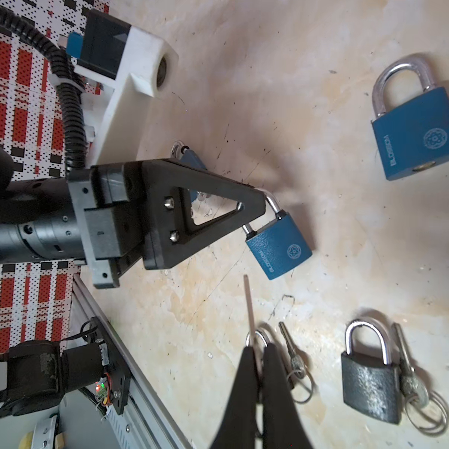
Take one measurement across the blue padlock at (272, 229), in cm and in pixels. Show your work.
Real span ≈ 3.7 cm
Edges: (248, 246), (291, 218)
Apparent span = √((291 − 248)² + (246 − 218)²) = 51 px
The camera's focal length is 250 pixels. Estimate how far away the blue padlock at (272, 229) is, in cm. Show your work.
Depth = focal length × real span ÷ apparent span = 250 × 3.7 ÷ 51 = 18.1 cm
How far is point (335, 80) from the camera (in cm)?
18.3
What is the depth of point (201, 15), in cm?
30.8
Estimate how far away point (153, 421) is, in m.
0.337
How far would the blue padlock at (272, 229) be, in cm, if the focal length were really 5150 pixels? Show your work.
Depth = focal length × real span ÷ apparent span = 5150 × 3.7 ÷ 51 = 373.6 cm
